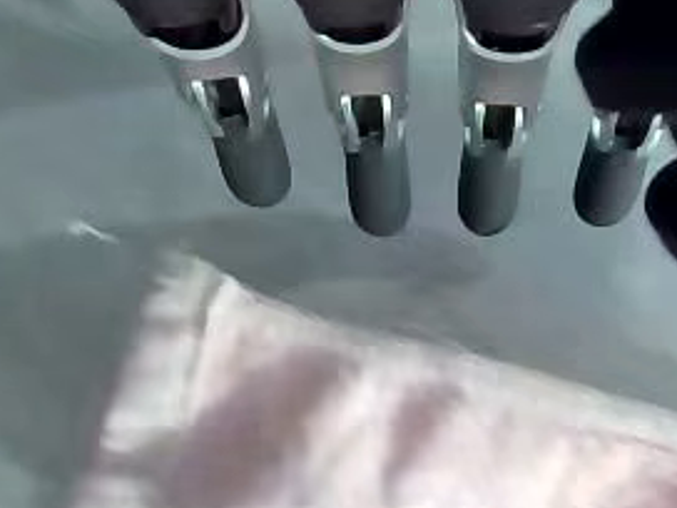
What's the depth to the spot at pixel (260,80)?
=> 5.6 in
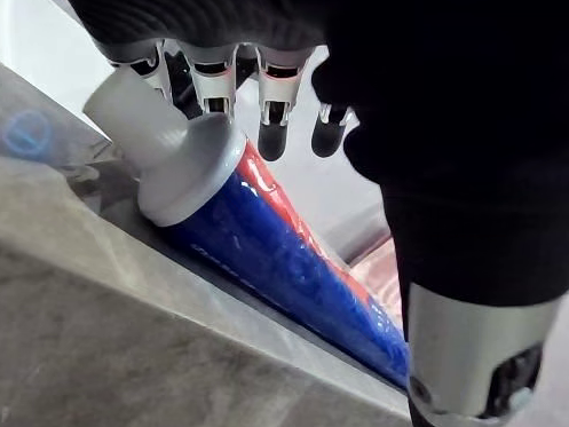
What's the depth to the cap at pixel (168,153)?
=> 3.6 in
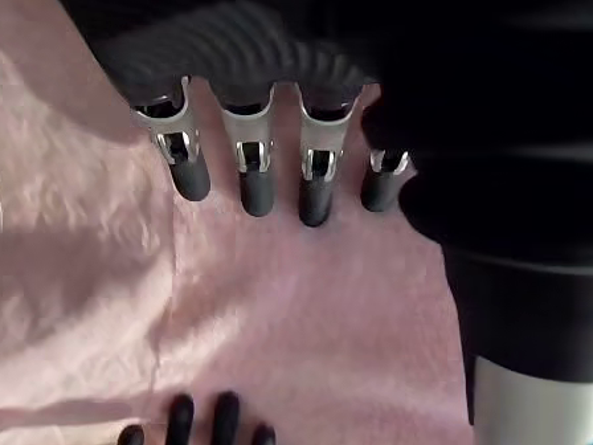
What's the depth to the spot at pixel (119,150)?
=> 6.6 in
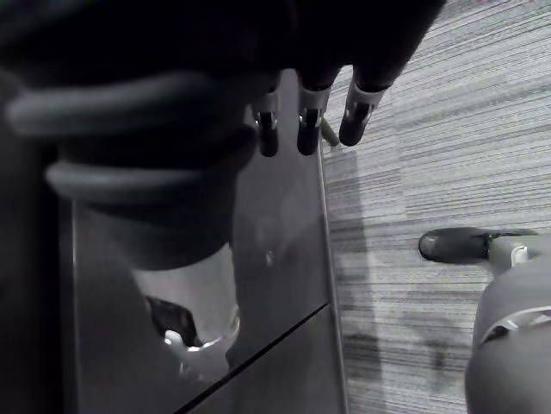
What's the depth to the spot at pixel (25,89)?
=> 1.6 in
